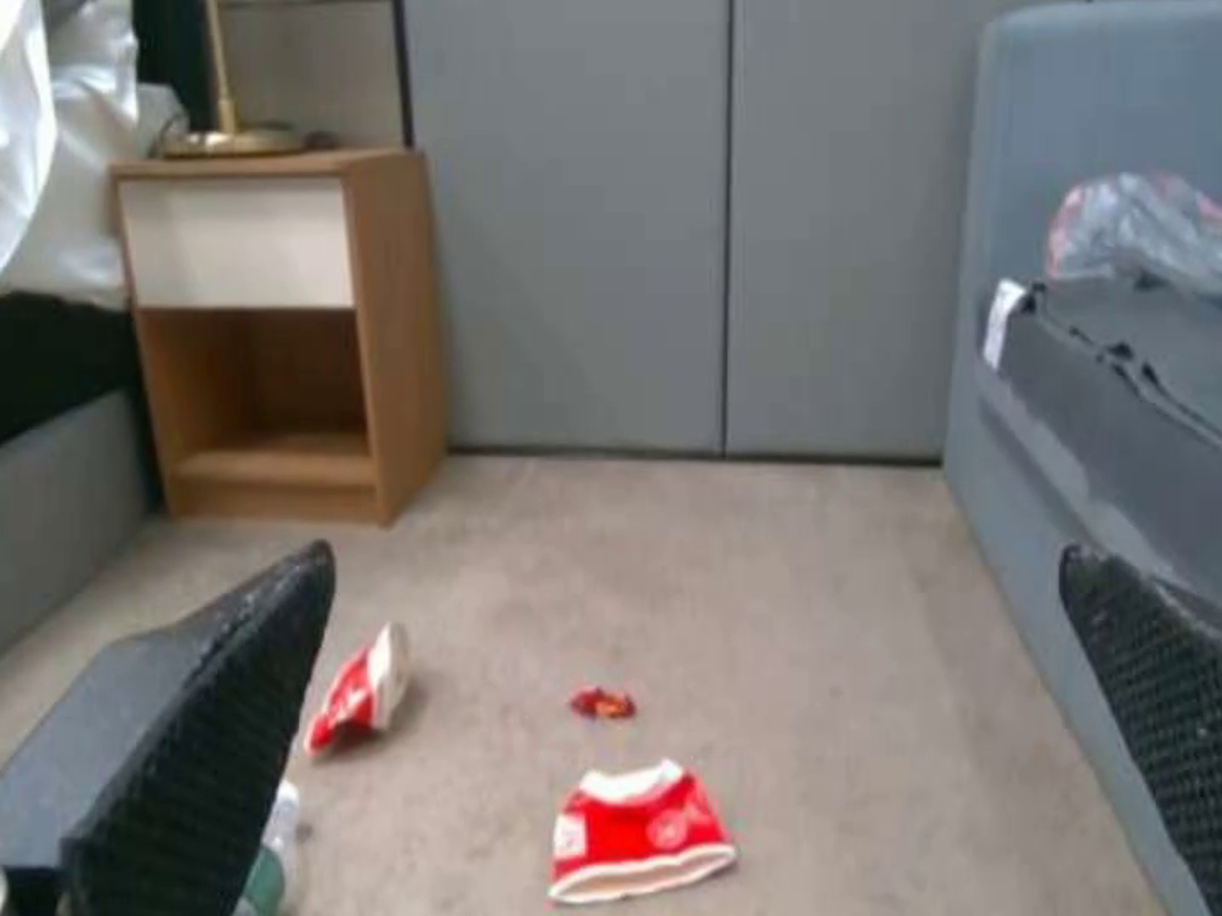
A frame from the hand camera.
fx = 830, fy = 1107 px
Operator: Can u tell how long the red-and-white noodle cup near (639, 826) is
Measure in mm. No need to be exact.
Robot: 156 mm
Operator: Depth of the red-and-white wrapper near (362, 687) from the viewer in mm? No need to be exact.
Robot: 904 mm
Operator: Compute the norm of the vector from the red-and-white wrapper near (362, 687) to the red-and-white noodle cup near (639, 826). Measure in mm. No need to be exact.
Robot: 344 mm
